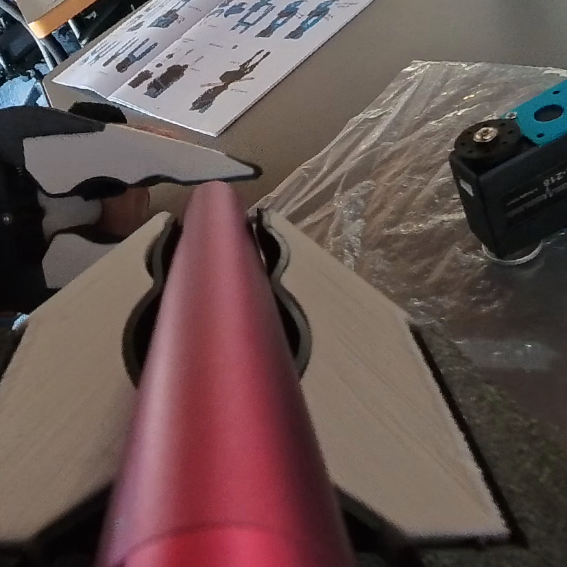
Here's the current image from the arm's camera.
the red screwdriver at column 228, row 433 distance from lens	6.2 cm
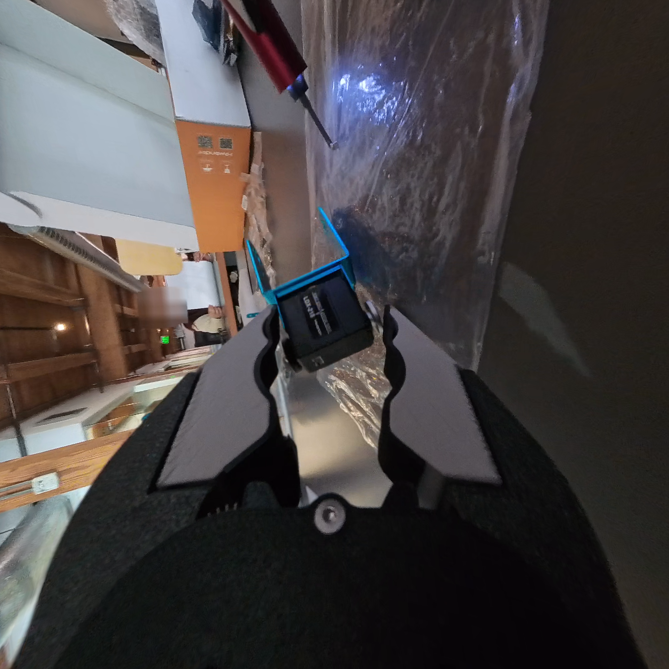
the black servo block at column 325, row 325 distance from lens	13.7 cm
